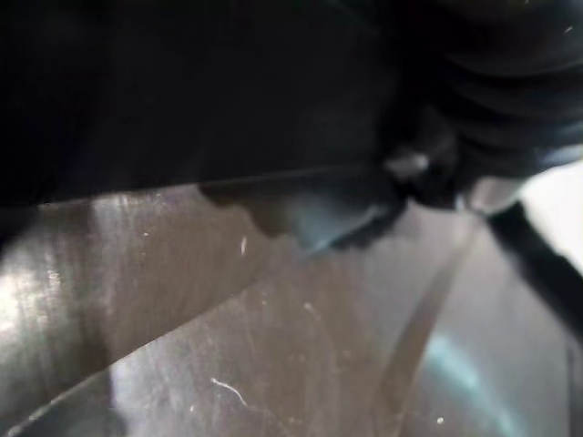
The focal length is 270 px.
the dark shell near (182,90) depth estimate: 5.2 centimetres.
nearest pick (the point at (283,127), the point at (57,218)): The point at (57,218).
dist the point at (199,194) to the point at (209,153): 1.1 centimetres.
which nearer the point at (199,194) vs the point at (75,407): The point at (75,407).
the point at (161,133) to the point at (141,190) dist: 1.4 centimetres.
